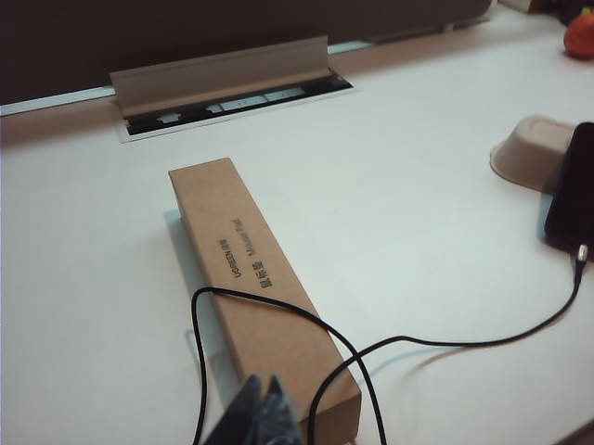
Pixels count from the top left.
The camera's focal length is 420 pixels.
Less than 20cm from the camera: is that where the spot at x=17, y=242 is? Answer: no
